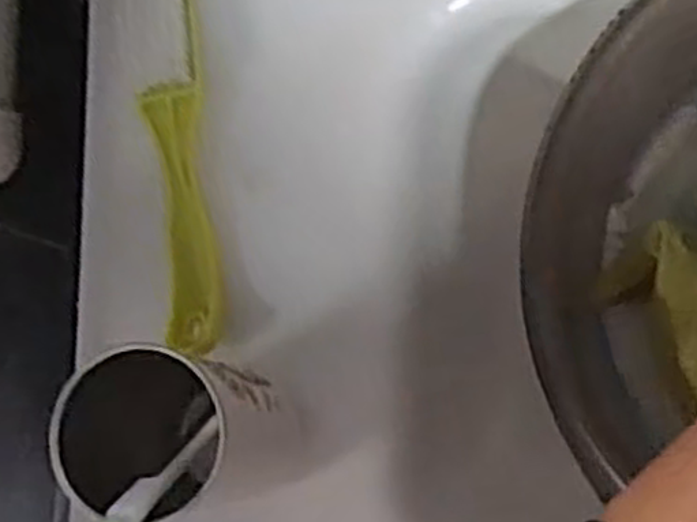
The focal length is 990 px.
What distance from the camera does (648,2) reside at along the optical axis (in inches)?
19.61

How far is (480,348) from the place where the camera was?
0.57 m

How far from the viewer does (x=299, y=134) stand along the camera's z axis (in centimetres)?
57.6

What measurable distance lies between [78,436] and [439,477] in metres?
0.19

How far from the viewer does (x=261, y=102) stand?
1.904ft

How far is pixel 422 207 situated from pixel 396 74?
3.05 inches

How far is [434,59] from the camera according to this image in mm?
581

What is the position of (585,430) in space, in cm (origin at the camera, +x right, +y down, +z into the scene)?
(11.4, 8.0, 45.2)

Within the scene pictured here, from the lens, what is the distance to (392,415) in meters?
0.53

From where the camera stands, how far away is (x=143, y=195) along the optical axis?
612 millimetres

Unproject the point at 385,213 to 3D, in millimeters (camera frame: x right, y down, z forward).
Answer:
(25, -26, 567)

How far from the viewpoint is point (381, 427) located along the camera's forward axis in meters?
0.53

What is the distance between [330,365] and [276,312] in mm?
42

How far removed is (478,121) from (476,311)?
0.365 ft

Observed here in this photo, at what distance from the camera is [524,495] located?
0.55 meters

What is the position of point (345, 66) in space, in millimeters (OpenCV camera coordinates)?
(4, -108, 579)
